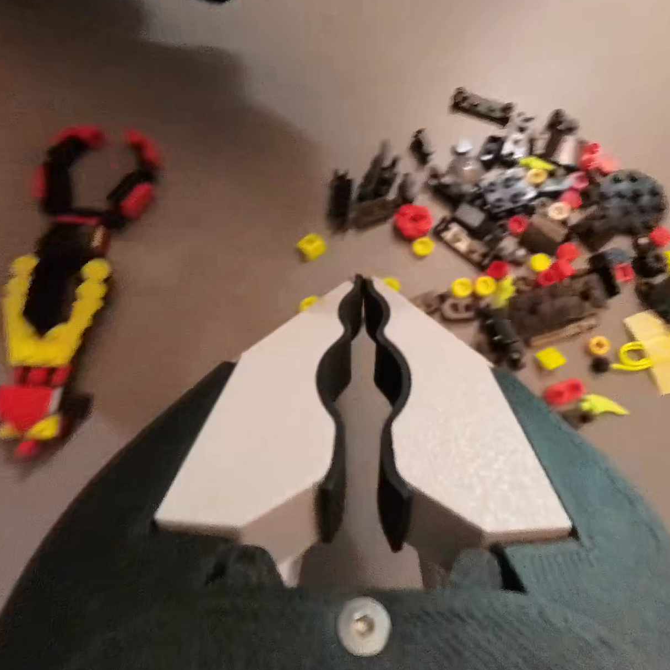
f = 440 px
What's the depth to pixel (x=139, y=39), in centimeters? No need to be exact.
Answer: 21
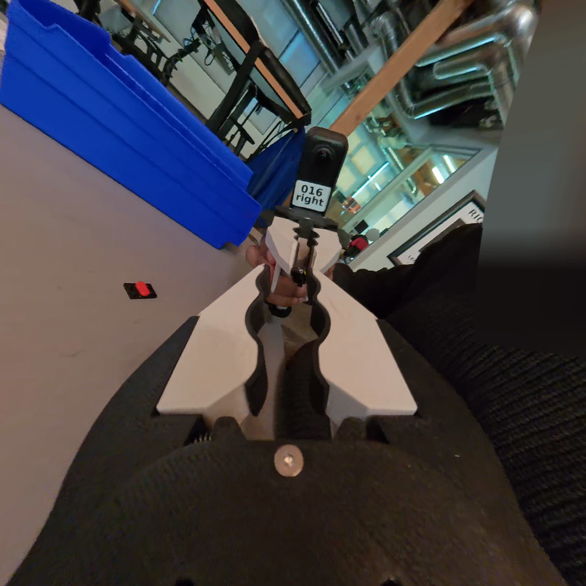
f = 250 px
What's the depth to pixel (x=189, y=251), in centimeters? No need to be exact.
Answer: 33
